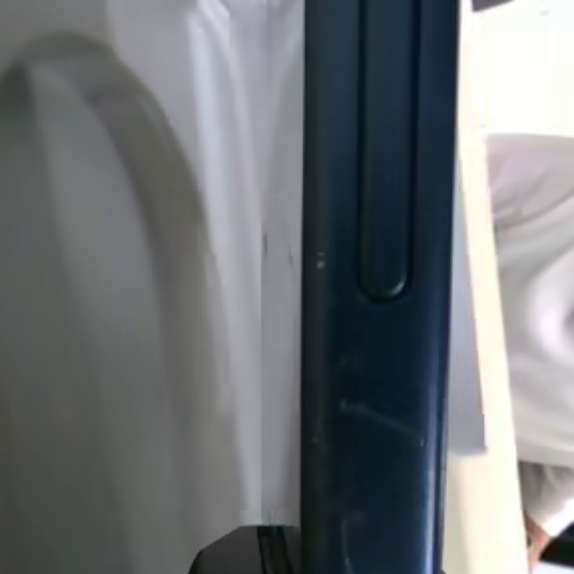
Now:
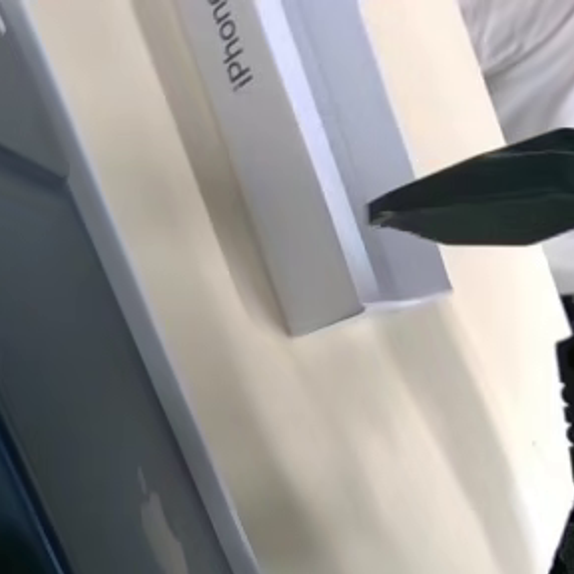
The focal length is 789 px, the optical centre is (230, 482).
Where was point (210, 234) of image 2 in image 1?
hidden
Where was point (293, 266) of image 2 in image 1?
hidden
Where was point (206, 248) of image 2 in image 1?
hidden
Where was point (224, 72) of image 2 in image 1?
hidden
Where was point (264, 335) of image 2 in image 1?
hidden
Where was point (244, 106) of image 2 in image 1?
hidden
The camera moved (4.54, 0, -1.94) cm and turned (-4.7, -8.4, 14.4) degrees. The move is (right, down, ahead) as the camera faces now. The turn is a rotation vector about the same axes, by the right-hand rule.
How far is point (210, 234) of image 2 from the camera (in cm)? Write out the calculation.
Same point in image 1: hidden, so can't triangulate
Estimated depth ≈ 22.2 cm
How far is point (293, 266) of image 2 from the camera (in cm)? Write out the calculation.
Same point in image 1: hidden, so can't triangulate
Estimated depth ≈ 24.1 cm
